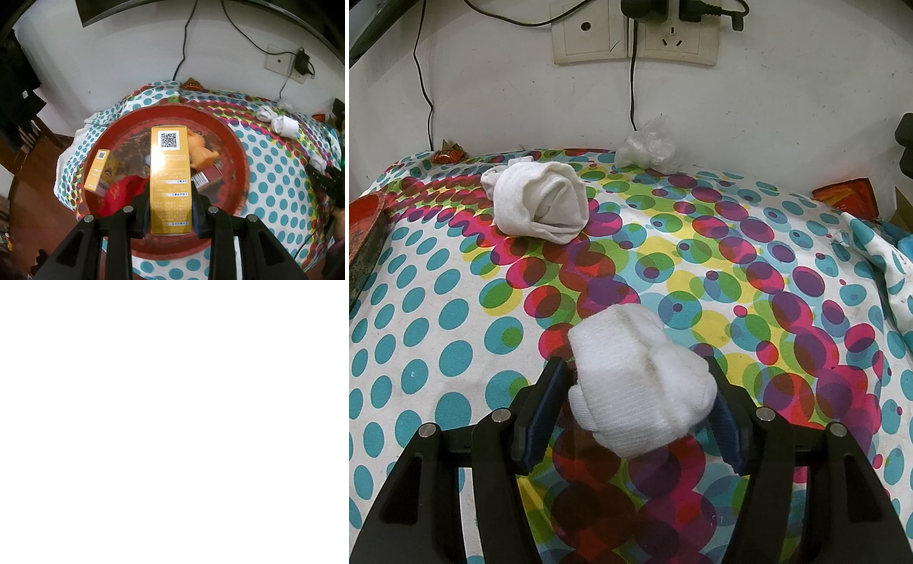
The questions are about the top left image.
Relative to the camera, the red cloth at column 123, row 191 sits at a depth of 18.7 centimetres.
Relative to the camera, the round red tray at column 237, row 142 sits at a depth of 23.0 centimetres.
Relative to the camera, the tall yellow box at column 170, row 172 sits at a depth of 9.5 centimetres.
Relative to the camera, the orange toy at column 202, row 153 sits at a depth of 21.5 centimetres.
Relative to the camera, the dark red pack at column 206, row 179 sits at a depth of 20.7 centimetres.
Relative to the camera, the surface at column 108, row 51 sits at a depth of 34.6 centimetres.
